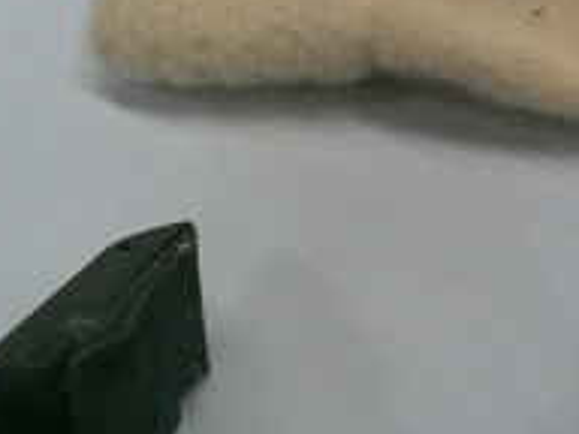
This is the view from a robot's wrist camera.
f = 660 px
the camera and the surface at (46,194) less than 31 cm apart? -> yes
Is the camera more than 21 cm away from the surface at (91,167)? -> no
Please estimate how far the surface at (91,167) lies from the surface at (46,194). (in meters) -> roughly 0.009 m
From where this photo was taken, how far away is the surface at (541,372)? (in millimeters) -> roughly 98 mm
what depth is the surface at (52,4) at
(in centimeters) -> roughly 14.9 cm
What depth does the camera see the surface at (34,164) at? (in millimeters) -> roughly 129 mm
